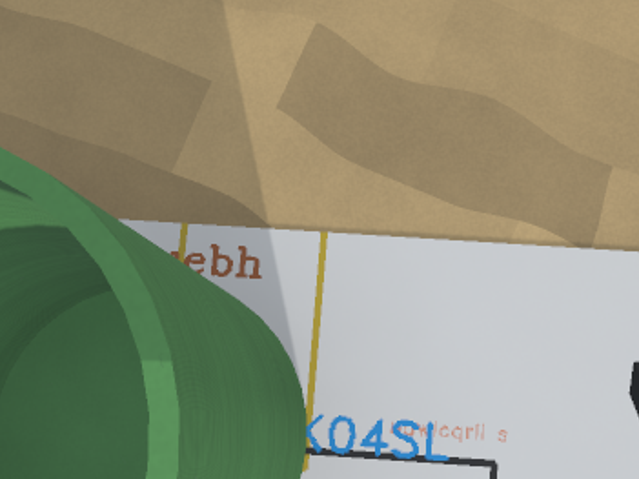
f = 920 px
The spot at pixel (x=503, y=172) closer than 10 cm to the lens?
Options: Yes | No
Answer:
No
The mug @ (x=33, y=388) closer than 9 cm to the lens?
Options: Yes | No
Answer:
No
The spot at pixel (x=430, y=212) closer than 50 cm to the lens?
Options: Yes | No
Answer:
Yes
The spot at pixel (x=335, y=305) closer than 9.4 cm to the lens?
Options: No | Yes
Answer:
No
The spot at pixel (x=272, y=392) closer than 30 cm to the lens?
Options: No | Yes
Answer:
Yes
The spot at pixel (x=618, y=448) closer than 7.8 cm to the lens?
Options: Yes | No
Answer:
No
